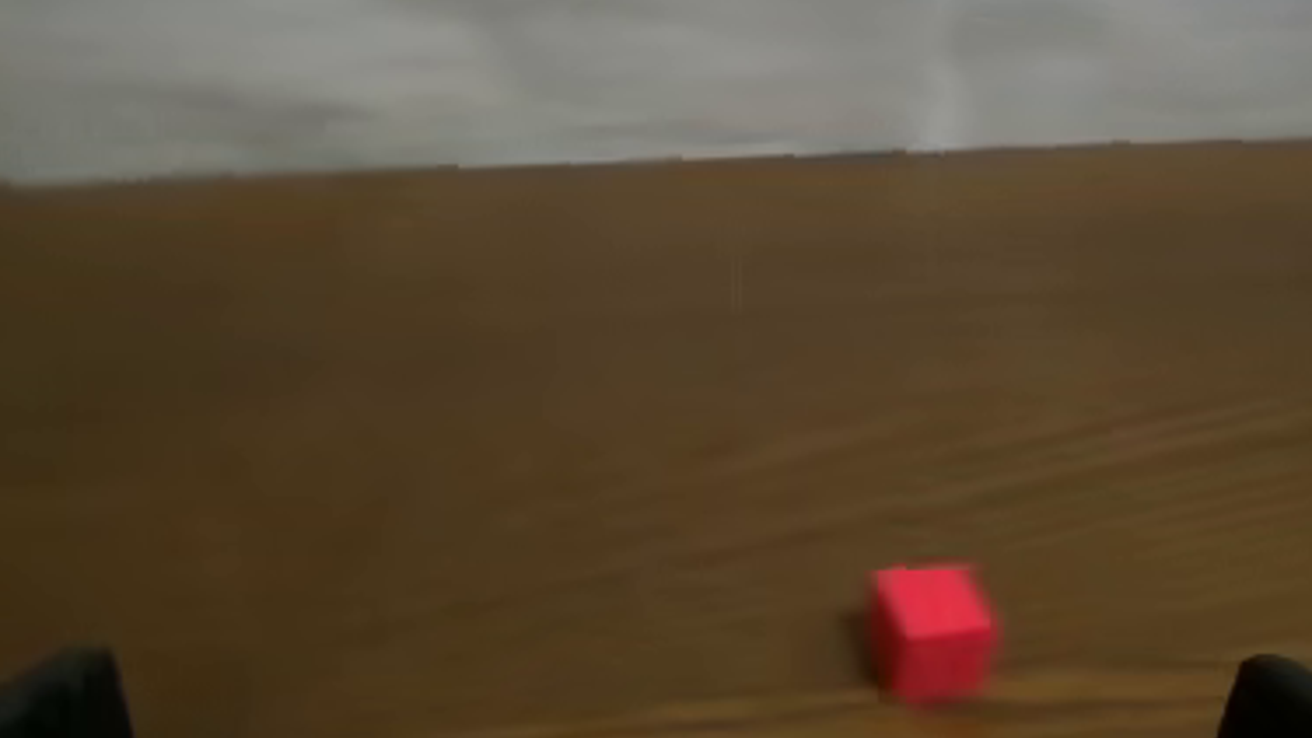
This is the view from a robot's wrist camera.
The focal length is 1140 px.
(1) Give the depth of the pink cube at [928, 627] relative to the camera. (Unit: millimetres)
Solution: 309
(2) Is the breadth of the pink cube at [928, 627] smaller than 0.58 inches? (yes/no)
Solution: no
